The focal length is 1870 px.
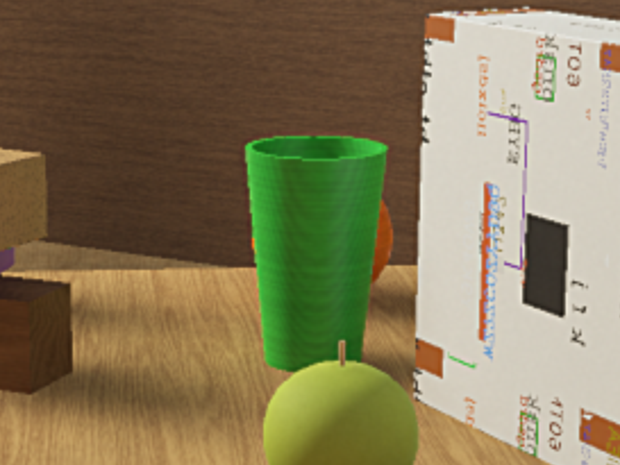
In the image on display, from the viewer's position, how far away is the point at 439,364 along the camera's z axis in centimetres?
89.7

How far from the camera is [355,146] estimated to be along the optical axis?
98.5cm

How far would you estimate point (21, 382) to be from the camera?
91.6 cm

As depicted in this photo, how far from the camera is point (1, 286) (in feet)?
3.069

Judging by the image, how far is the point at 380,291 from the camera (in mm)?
1131

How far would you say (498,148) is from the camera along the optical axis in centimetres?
84.0

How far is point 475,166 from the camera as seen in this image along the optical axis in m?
0.856

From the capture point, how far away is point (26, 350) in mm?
912
